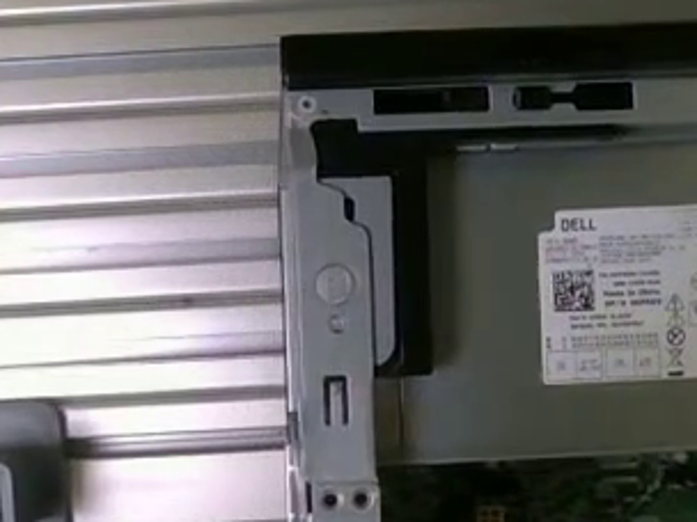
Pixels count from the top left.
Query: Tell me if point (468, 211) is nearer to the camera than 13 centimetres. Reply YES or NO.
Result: NO
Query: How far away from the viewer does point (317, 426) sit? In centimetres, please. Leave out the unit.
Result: 20
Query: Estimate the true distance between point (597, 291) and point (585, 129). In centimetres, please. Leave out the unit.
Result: 4
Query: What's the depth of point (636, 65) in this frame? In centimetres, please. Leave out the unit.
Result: 22
